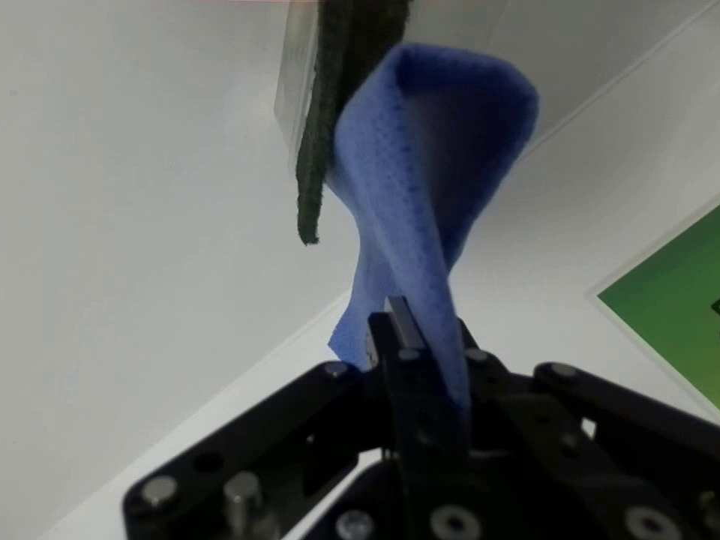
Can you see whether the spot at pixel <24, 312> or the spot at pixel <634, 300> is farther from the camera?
The spot at pixel <634, 300>.
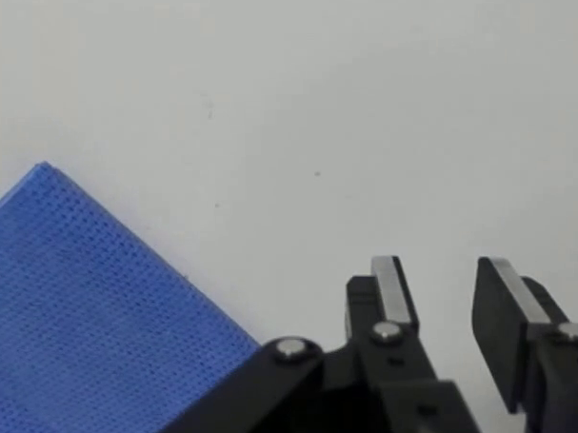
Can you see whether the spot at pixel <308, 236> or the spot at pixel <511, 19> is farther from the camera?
The spot at pixel <308, 236>.
